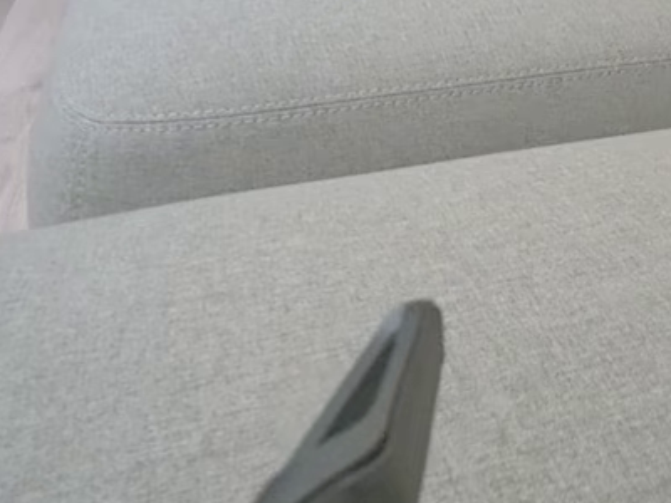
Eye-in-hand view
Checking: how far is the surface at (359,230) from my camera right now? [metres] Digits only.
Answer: 0.294
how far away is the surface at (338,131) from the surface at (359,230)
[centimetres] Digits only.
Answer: 21.6
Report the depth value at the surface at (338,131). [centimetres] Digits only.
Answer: 50.1
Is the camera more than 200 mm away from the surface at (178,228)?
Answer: Yes.
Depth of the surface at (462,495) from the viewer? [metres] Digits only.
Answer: 0.182
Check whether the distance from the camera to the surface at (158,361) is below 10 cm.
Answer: No.
